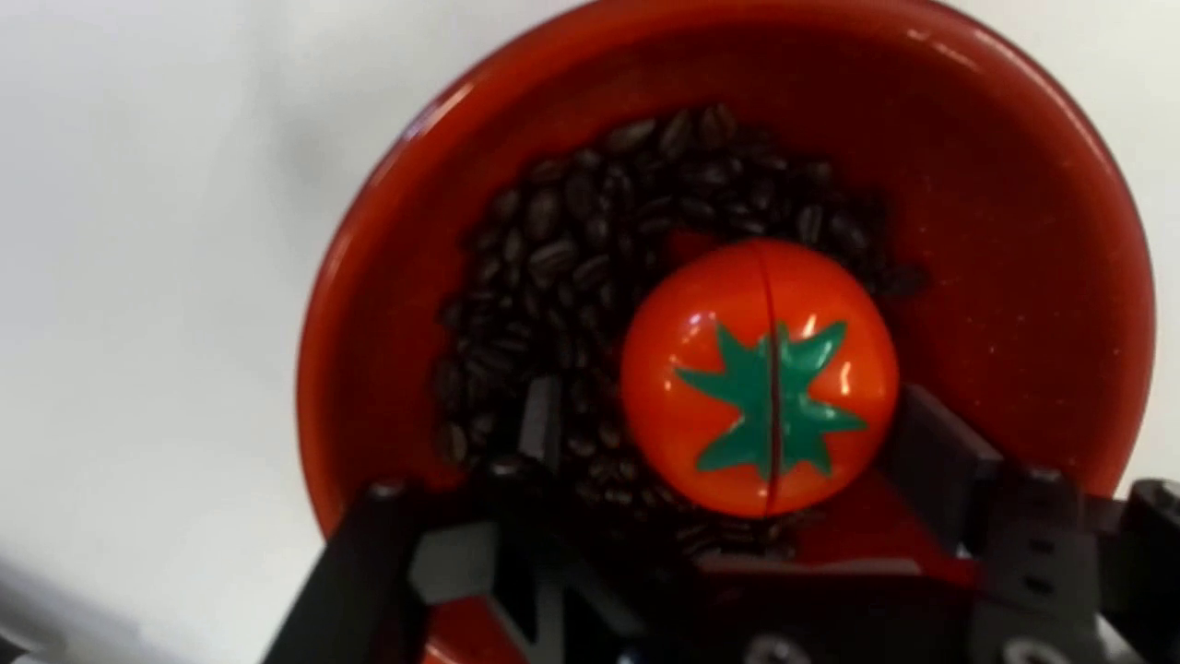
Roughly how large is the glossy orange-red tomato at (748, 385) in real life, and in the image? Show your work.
Real span ≈ 5.4 cm
Endpoints: (642, 448), (876, 311)
Span in the image = √((876 − 642)² + (448 − 311)²) = 271 px
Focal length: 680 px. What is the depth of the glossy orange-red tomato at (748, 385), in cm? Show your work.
Distance = focal length × real span ÷ span in the image = 680 × 5.4 ÷ 271 = 13.5 cm
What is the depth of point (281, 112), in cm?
15.7
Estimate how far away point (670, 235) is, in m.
0.156
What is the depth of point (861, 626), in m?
0.087
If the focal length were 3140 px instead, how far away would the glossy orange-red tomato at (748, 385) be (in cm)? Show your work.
Distance = focal length × real span ÷ span in the image = 3140 × 5.4 ÷ 271 = 62.6 cm
